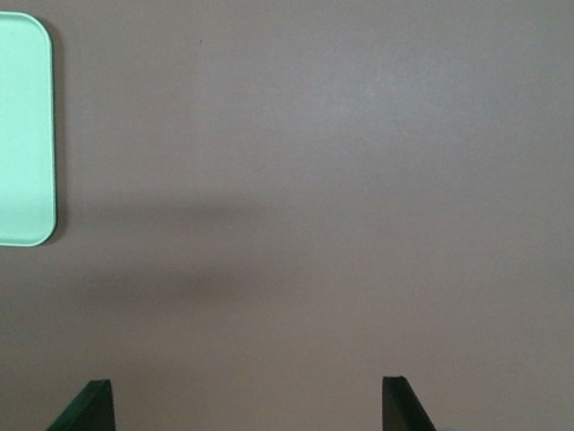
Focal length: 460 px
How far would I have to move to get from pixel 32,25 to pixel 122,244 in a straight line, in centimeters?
27 cm
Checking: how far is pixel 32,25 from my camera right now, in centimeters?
51 cm
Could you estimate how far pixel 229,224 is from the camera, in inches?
22 in
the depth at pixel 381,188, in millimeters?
545 mm
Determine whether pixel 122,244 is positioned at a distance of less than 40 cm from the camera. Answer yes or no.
no
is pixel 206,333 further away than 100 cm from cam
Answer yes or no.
no
